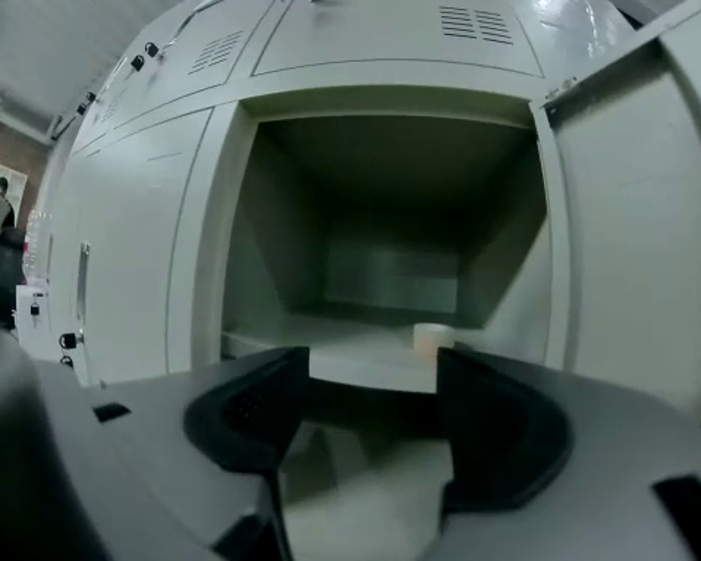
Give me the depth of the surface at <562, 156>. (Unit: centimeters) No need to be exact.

10 cm or so.

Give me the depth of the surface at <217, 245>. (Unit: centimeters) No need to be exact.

16 cm or so.

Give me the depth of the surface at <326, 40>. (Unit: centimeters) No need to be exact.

13 cm or so.

